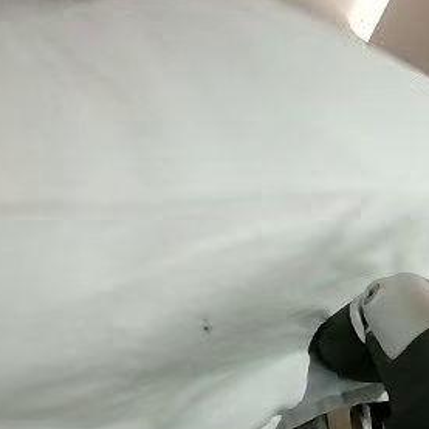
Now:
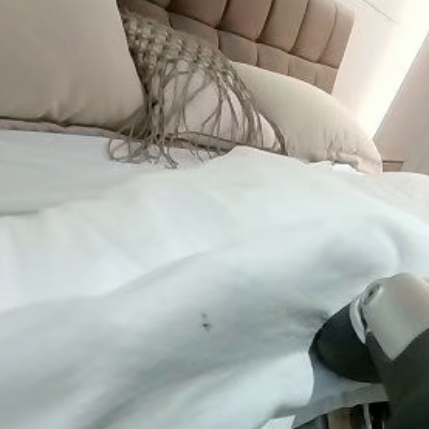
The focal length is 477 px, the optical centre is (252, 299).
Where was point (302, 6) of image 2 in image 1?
out of view
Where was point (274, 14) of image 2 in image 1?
out of view
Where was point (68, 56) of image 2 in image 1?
out of view
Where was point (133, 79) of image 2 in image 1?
out of view
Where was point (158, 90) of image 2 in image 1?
out of view
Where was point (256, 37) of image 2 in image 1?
out of view
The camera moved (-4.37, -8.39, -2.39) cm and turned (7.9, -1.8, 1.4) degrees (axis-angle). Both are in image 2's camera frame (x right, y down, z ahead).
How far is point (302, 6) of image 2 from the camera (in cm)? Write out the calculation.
Match in image 1: out of view, so can't triangulate
Depth by eye ~ 145.8 cm
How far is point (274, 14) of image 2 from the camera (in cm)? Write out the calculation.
Match in image 1: out of view, so can't triangulate
Depth by eye ~ 138.6 cm
